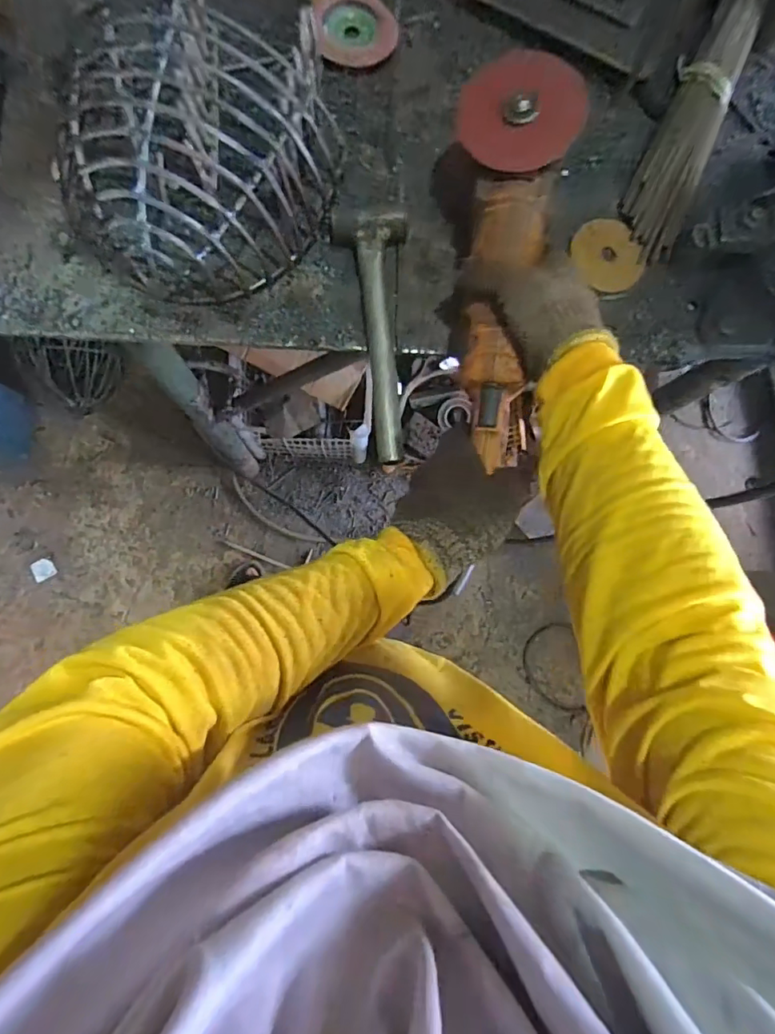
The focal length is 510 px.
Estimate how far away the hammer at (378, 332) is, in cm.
47.4
